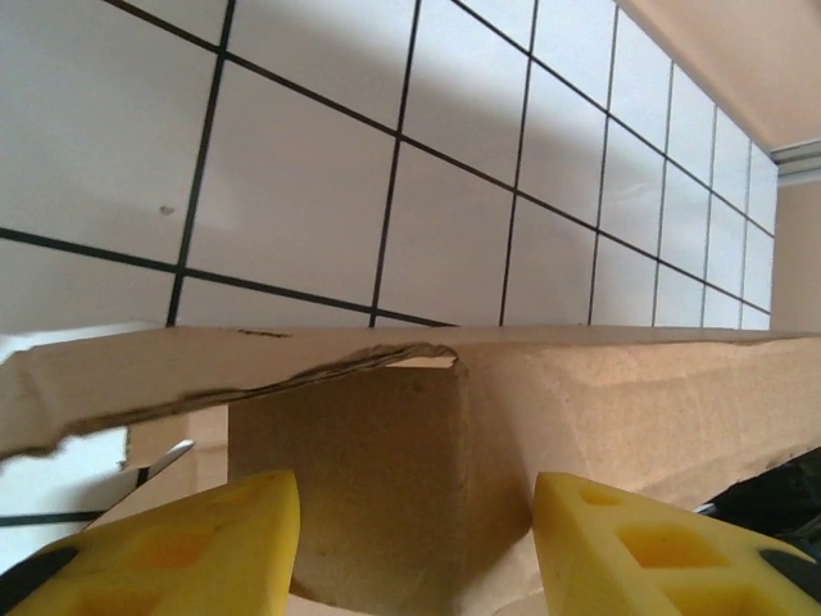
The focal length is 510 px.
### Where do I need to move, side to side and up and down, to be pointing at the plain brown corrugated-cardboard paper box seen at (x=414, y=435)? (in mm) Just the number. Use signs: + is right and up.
(+0, +14)

